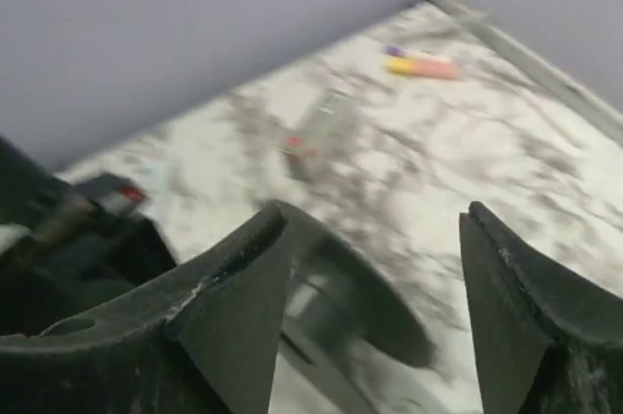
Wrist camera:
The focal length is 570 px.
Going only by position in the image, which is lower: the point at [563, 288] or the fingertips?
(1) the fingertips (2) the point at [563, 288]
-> 2
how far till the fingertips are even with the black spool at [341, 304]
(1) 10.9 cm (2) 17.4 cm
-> 1
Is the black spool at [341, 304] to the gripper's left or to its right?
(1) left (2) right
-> 1
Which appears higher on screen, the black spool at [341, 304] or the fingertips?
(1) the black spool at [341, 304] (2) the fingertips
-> 2
